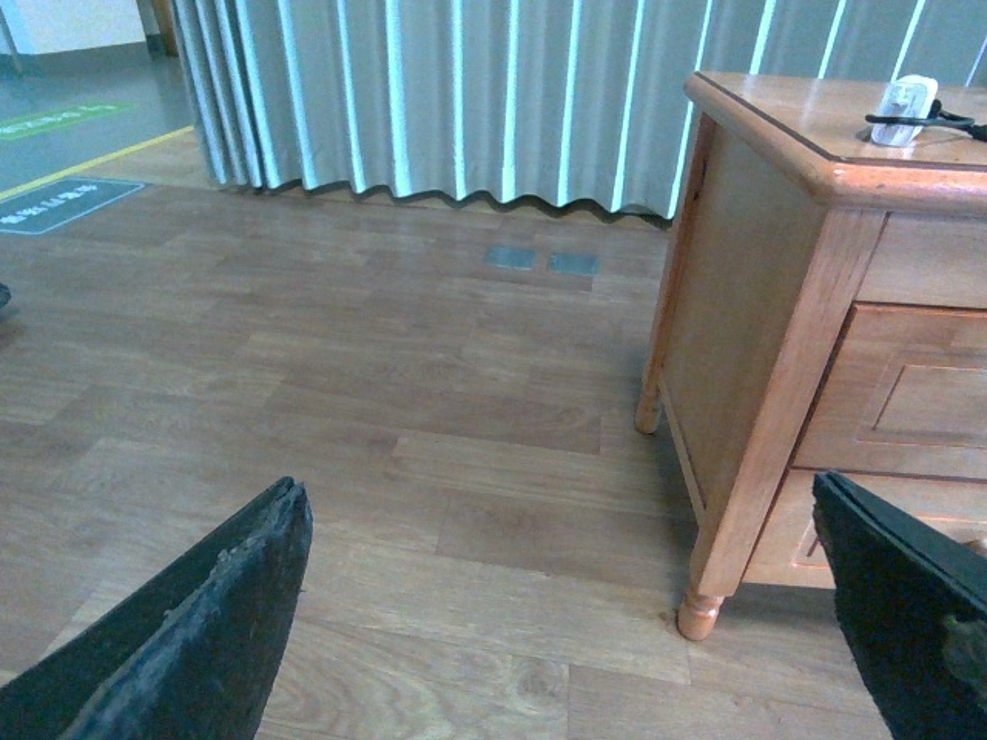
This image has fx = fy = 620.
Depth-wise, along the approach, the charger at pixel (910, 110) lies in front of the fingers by 13.5 in.
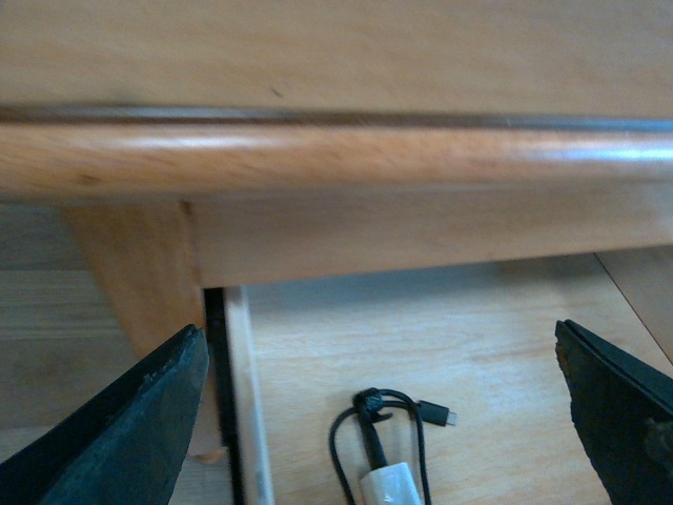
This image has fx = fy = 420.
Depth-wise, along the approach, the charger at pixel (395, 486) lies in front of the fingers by 2.5 in.
